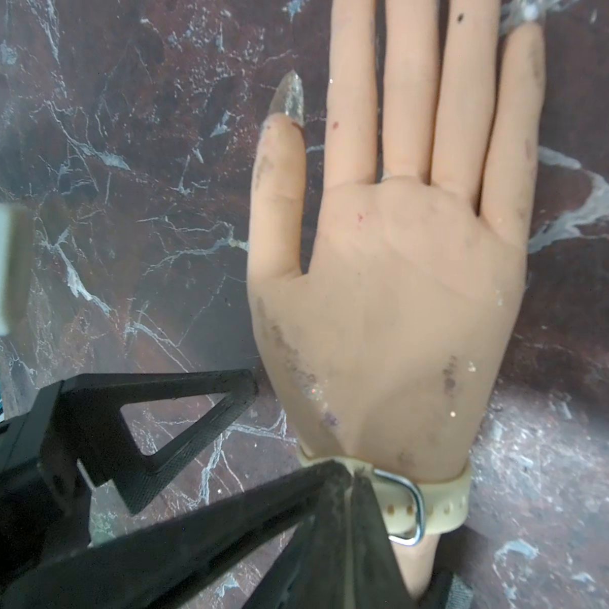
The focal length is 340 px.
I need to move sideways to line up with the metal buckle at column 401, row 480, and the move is 1.6 centimeters to the right.
